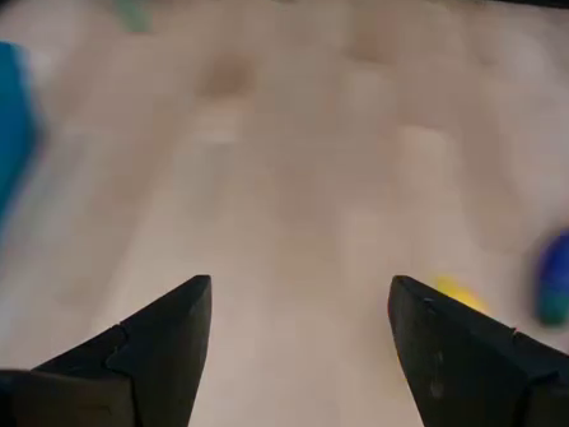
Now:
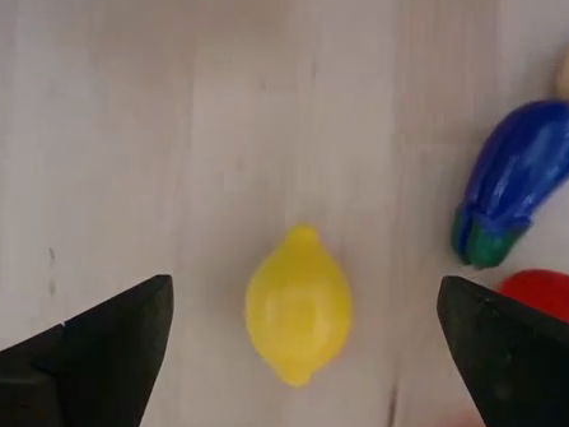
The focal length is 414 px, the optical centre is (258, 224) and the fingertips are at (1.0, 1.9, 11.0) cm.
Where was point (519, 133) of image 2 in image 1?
[565, 243]
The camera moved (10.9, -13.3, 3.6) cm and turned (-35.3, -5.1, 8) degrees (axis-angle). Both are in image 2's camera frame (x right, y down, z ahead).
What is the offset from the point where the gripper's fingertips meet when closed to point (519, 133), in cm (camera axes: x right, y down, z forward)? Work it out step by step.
Match in image 1: (565, 243)
Lens distortion: small
With the camera's turn undone = (565, 243) rotated by (35.3, 5.1, -8) degrees = (691, -121)
Shift in y = -121 − 133 = -254 px
Pixels from centre = -121 − 224 = -345 px
Depth = (focal length × move down − pixels from centre × move ahead) / shift = (414 × (-13.3) − (-345) × 3.6) / (-254) = (-5506.2 − (-1242)) / (-254) = -4264.2 / (-254) = 16.8 cm
Right of the camera ≈ 10.8 cm
Down from the camera ≈ -3.8 cm
From the fingertips = (right, down, depth) − fingertips = (10.8, -3.8, 16.8) − (1.0, 1.9, 11.0) = (9.8, -5.7, 5.8) cm
Would the fingertips close on that exact spot? no
